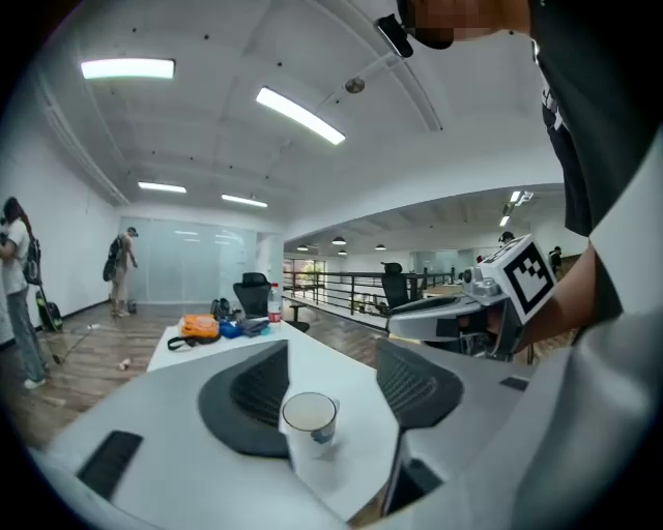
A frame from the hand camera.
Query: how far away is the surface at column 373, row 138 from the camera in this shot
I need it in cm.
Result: 254.2 centimetres
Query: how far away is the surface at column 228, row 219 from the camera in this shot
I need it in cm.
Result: 430.3 centimetres
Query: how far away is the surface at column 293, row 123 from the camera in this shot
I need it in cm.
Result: 229.5 centimetres
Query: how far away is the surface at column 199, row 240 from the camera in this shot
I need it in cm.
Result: 371.6 centimetres
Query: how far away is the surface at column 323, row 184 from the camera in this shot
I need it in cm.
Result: 392.5 centimetres
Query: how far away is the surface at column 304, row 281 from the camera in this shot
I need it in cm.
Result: 535.8 centimetres
